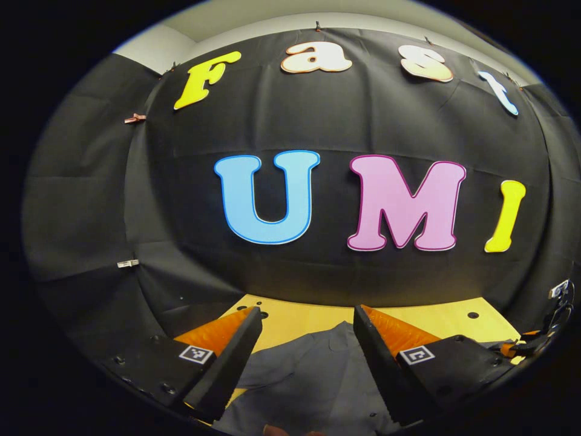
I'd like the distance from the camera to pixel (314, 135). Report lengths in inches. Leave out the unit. 19.4
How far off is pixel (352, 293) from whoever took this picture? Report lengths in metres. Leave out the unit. 0.618
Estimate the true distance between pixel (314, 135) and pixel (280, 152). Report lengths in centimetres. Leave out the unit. 11.1
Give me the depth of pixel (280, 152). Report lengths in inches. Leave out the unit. 20.7
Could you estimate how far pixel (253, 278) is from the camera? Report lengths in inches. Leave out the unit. 28.0
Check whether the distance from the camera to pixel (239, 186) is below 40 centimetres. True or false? false
